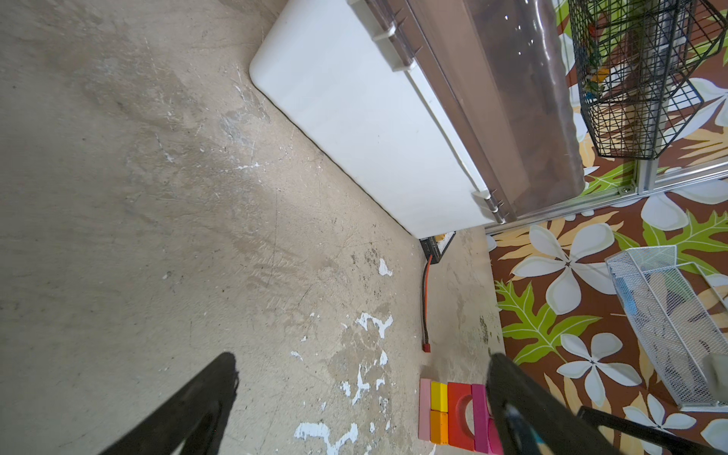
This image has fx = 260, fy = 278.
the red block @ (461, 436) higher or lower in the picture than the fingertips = lower
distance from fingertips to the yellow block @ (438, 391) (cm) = 27
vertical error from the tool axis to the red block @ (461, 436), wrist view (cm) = down: 24
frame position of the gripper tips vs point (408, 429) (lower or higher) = higher
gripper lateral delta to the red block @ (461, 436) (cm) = right: 11
